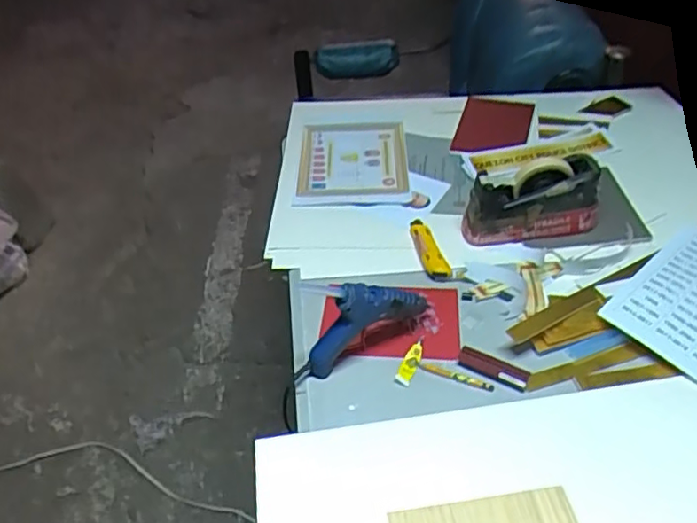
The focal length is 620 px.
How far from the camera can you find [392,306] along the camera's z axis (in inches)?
31.51

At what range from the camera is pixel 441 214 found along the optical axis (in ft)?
3.517

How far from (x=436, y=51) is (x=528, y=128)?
1199mm

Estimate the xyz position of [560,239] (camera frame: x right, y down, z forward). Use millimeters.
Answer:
(342, -35, 992)

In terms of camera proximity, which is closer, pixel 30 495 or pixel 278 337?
pixel 30 495

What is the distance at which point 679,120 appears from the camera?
119.2cm

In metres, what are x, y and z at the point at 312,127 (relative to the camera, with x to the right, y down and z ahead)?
(-0.077, -0.288, 1.318)

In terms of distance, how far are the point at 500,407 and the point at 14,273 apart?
1.882 meters

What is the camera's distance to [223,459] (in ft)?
5.106

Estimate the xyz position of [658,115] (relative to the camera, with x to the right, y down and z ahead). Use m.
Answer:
(0.613, -0.289, 1.217)

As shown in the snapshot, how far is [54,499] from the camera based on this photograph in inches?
58.08

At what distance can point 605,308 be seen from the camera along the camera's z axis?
2.768 feet

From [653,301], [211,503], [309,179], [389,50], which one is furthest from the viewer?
[389,50]

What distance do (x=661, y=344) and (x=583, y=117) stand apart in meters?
0.648

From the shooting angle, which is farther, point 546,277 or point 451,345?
point 546,277

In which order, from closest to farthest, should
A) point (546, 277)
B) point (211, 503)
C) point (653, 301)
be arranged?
point (653, 301)
point (546, 277)
point (211, 503)

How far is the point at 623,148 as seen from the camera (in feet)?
3.871

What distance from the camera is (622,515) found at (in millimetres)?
655

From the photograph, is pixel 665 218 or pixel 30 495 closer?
pixel 665 218

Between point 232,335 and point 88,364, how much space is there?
15.94 inches

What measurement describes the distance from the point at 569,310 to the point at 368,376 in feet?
0.964

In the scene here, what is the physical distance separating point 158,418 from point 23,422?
1.323 feet

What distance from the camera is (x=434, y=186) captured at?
113.6cm
